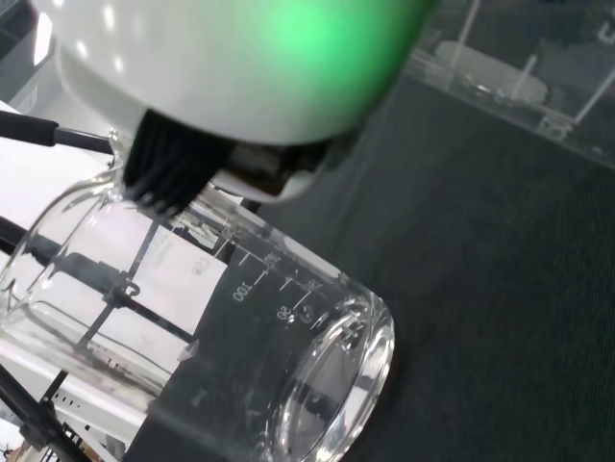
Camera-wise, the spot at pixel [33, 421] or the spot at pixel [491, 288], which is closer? The spot at pixel [491, 288].
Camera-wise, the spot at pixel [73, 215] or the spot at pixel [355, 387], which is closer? The spot at pixel [73, 215].
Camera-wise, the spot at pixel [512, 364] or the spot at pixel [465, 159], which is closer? The spot at pixel [512, 364].
